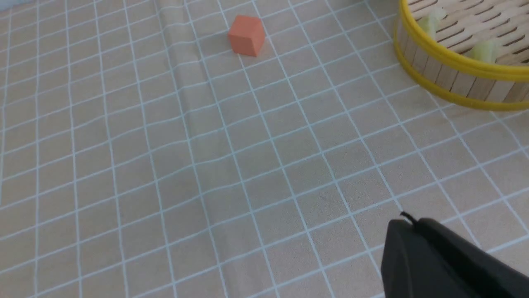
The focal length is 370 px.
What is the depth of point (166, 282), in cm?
38.3
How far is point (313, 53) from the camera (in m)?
0.500
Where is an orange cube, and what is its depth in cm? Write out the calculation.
Location: (246, 35)
Edge pixels: (228, 31), (264, 38)
Size in pixels = √((264 - 228)² + (38 - 31)²) = 37 px
Physical size ≈ 5.1 cm
Distance from the camera = focal length · physical size / size in pixels = 370 · 5.1 / 37 = 51.0 cm
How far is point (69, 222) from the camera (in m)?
0.435
